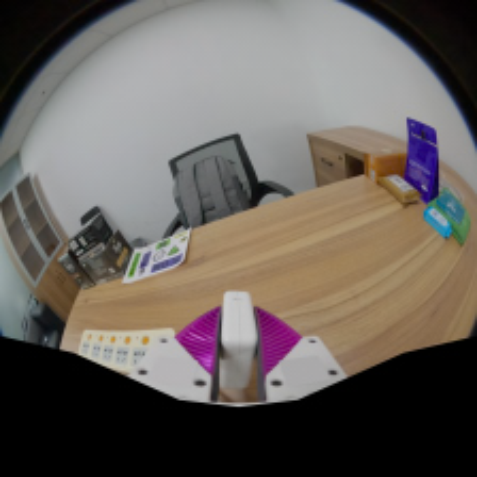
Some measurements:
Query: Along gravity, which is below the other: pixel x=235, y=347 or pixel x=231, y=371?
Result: Pixel x=231, y=371
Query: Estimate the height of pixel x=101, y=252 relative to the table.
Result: 3.5 in
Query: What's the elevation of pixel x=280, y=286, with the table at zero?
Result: 0.0 in
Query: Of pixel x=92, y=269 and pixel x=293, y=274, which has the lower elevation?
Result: Pixel x=293, y=274
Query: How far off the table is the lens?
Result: 8.8 in
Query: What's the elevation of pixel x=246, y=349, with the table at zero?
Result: 4.3 in
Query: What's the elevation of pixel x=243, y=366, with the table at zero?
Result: 3.5 in
